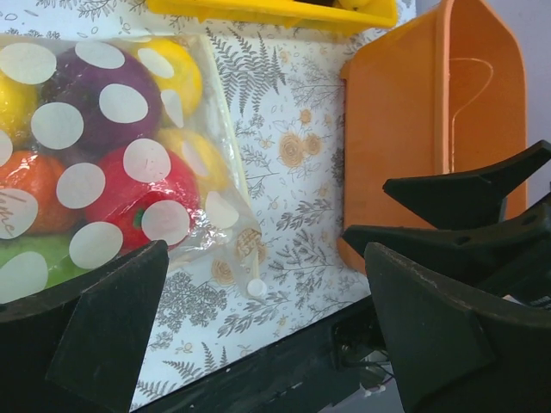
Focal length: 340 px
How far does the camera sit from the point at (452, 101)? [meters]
0.593 m
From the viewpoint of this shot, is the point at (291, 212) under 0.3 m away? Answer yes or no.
No
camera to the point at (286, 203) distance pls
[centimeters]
43.3 cm
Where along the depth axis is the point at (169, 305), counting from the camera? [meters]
0.335 m
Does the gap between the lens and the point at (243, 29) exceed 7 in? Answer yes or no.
Yes
